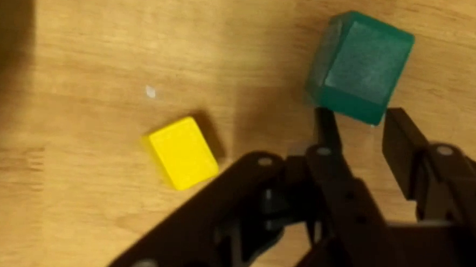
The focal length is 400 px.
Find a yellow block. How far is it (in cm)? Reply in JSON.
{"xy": [183, 153], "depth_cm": 16.8}
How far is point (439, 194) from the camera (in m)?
0.11
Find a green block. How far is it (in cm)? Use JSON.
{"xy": [368, 63], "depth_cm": 14.9}
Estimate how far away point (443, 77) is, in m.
0.19
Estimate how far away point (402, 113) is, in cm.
16.0
